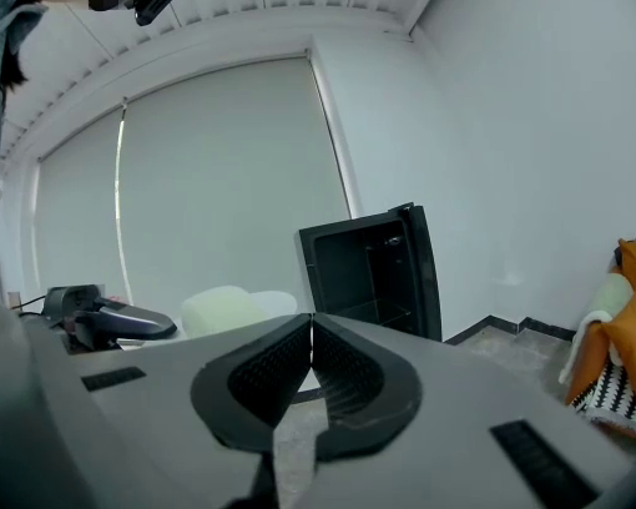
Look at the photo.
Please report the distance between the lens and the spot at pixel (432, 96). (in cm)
I'd estimate 101.1 cm.
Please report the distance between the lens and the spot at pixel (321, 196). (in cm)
I'd estimate 117.4 cm.
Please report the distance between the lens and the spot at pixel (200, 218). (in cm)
I'd estimate 107.8 cm.
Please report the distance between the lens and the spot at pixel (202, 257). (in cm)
I'd estimate 109.4 cm.
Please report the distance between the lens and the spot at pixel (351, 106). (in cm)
I'd estimate 94.6 cm.
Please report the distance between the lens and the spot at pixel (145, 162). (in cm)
I'd estimate 98.7 cm.
